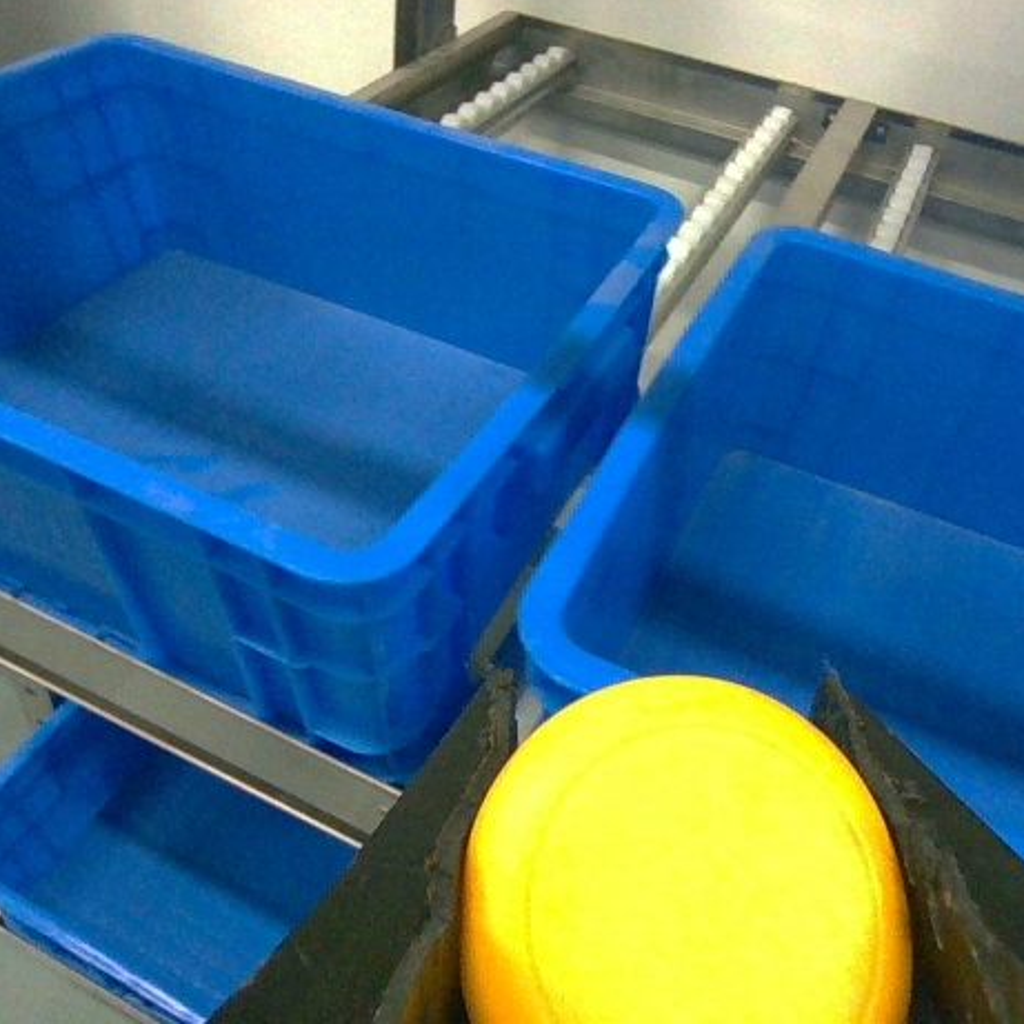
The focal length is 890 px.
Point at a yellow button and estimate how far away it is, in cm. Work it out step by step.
Location: (683, 858)
Endpoints: (467, 849), (894, 849)
Span in the image = 894 − 467 = 427 px
Physical span ≈ 3.5 cm
Distance = focal length × physical span ÷ span in the image = 890 × 3.5 ÷ 427 = 7.3 cm
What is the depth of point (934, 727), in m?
0.47
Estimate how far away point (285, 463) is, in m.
0.56
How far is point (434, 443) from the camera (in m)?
0.58
